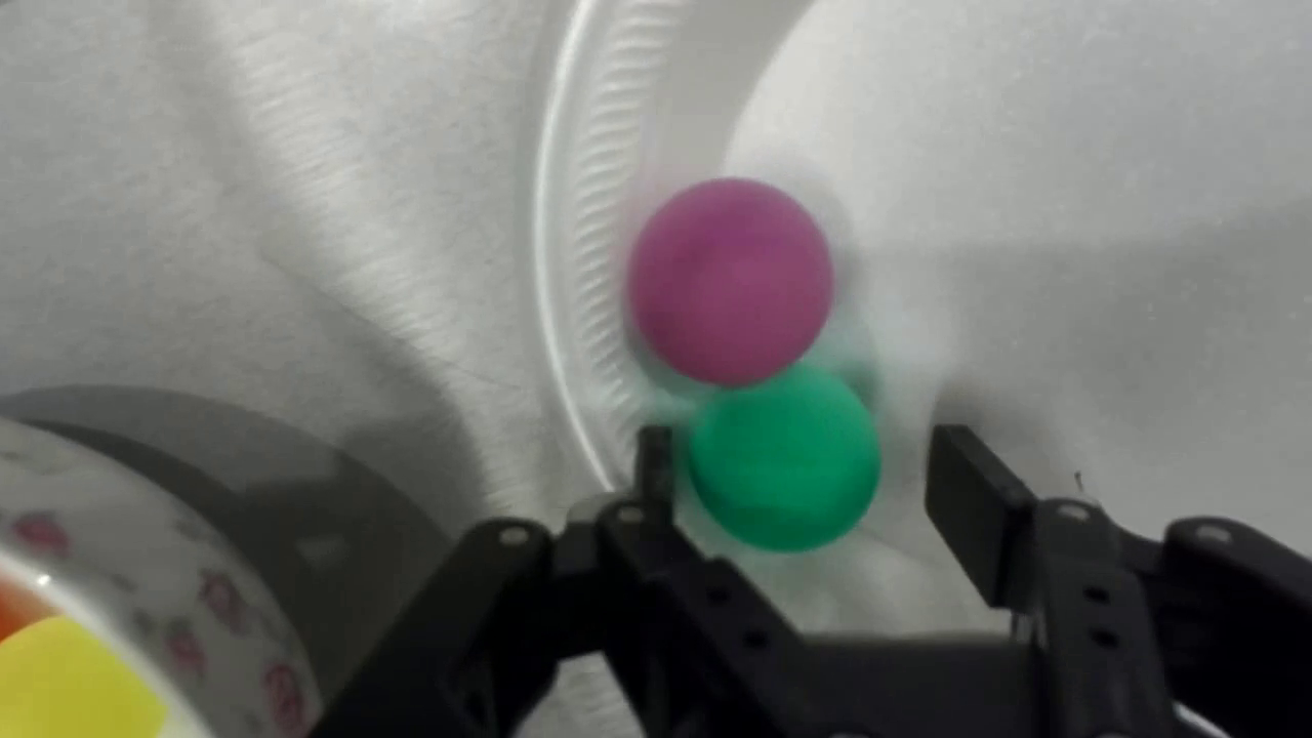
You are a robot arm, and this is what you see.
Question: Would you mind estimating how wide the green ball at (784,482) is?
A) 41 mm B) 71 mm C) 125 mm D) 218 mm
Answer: A) 41 mm

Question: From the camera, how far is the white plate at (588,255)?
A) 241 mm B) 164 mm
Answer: B) 164 mm

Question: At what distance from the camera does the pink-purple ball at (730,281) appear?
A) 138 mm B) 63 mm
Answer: A) 138 mm

